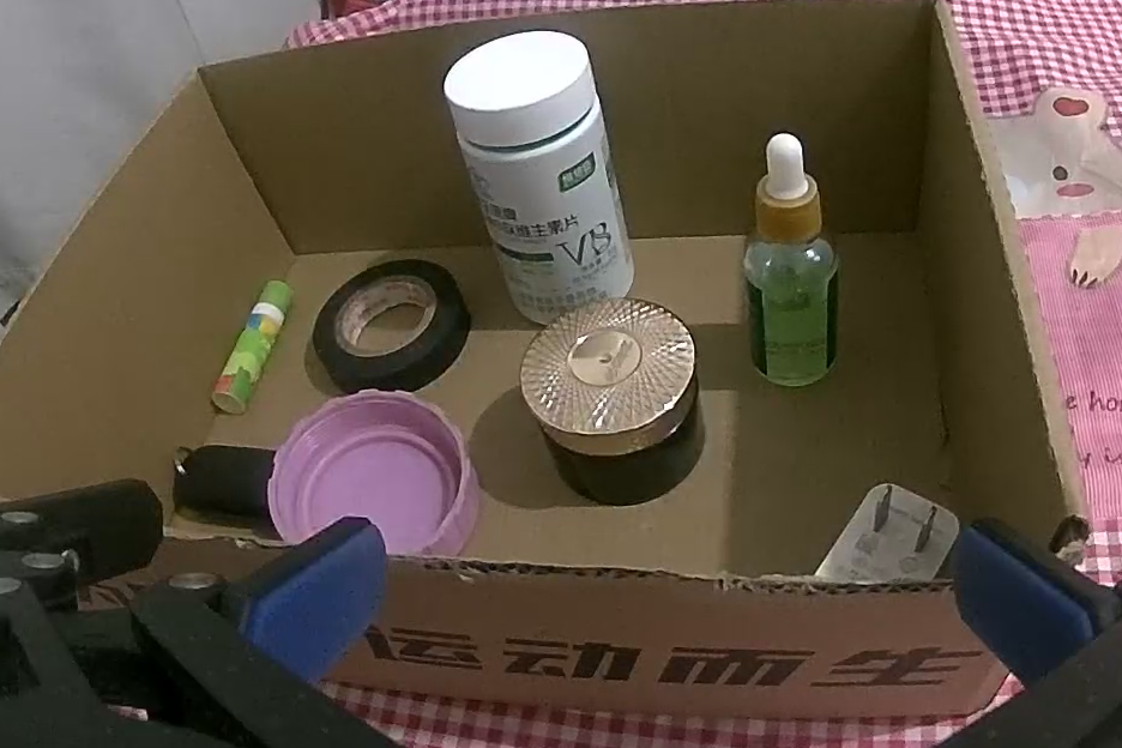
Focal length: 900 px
How wide is the green dropper bottle @ [790, 294] from the gripper's point of view?

I'd say 32 mm.

Depth comparison between the black tape roll and the white plug: which is farther?

The black tape roll is further.

Please compare the small patterned tube and the green dropper bottle @ [790, 294] and say which is nearer to the camera.

The closer one is the green dropper bottle.

What is the Euclidean distance between the black key fob @ [218, 480] and the white plug @ [890, 540]?

Estimated: 254 mm.

Where along the depth axis is the purple lid @ [371, 474], counting from the camera?

It's 321 mm away.

What depth does the camera see the open cardboard box at?

198 mm from the camera.

What's the z-distance of the pink mat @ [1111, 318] from the camera?

Estimated at 325 mm.

